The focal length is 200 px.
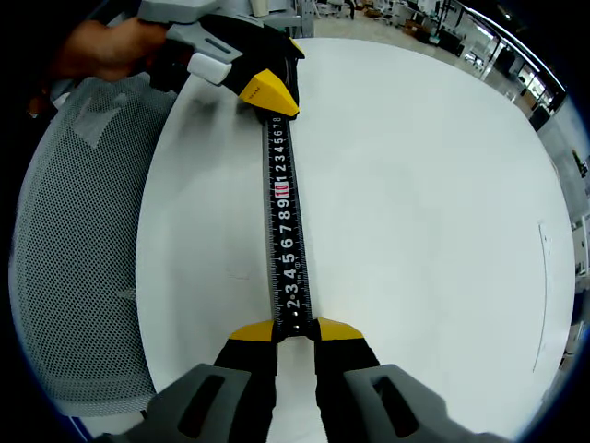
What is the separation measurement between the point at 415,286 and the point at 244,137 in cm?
20.5

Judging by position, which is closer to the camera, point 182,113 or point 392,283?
point 392,283

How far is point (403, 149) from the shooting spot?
0.164m

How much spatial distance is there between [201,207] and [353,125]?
0.544 feet

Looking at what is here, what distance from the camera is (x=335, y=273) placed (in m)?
0.136

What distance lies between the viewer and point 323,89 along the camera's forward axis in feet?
0.634

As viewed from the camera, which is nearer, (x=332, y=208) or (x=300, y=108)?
(x=332, y=208)

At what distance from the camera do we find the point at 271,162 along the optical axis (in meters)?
0.141

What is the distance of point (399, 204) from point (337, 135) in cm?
8.7

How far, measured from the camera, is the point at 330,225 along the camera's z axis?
0.478ft

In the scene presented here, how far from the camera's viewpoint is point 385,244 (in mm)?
140

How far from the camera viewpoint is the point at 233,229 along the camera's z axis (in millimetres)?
148

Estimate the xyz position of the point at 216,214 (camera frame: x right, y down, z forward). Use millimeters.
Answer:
(-68, -12, 152)

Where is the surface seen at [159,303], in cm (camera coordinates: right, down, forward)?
(-12.4, 6.7, 13.2)

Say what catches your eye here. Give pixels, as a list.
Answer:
- mesh chair [84, 232]

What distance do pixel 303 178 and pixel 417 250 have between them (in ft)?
0.366

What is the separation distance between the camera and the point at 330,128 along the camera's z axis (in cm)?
17.3

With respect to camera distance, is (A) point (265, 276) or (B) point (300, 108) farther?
(B) point (300, 108)
